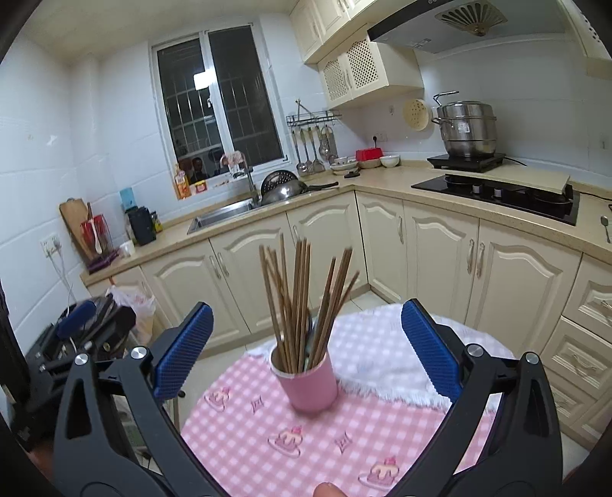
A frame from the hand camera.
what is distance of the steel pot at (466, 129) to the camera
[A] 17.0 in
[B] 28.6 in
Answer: [B] 28.6 in
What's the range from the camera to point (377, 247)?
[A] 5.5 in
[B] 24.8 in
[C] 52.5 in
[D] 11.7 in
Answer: [C] 52.5 in
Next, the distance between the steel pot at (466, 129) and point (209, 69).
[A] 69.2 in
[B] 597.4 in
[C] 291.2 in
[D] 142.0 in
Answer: [A] 69.2 in
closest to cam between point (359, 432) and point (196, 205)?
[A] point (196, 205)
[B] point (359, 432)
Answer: [B] point (359, 432)
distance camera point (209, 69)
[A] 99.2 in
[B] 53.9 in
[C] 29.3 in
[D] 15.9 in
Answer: [B] 53.9 in
